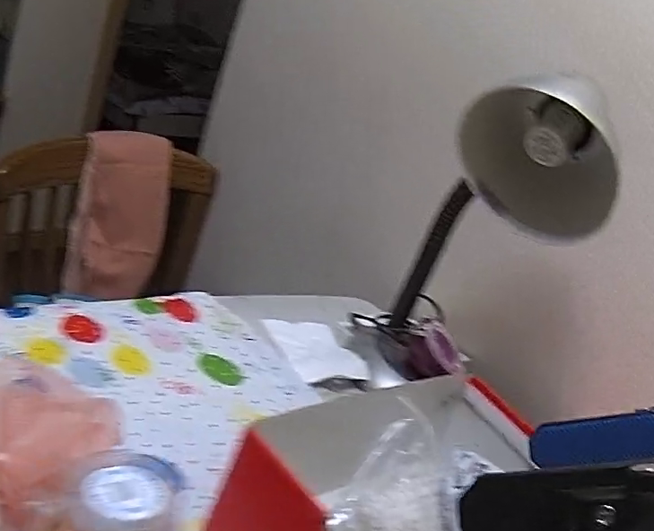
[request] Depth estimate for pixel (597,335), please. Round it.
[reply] 32 in
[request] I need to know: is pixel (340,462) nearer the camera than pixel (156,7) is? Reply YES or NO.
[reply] YES
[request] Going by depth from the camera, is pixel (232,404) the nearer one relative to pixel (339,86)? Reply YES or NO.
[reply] YES
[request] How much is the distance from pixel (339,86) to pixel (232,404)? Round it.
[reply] 24 in
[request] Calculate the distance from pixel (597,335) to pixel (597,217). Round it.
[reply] 13 in
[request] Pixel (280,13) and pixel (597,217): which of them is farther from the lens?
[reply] Pixel (280,13)
